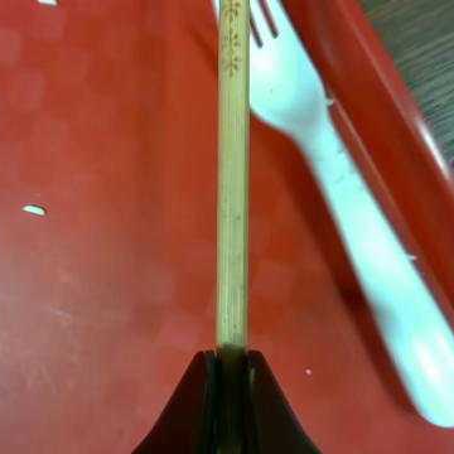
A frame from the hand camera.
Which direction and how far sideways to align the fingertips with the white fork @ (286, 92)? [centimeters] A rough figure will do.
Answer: Right 2 centimeters.
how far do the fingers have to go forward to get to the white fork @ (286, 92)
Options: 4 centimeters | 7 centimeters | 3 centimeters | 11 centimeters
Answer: 7 centimeters
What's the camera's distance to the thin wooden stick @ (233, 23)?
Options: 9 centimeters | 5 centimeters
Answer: 9 centimeters
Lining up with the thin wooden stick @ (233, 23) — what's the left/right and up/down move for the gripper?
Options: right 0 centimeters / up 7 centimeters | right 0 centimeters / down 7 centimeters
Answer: right 0 centimeters / up 7 centimeters
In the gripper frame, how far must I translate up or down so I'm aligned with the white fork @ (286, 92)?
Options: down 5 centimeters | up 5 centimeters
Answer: up 5 centimeters
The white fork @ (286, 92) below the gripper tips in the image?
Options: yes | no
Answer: no
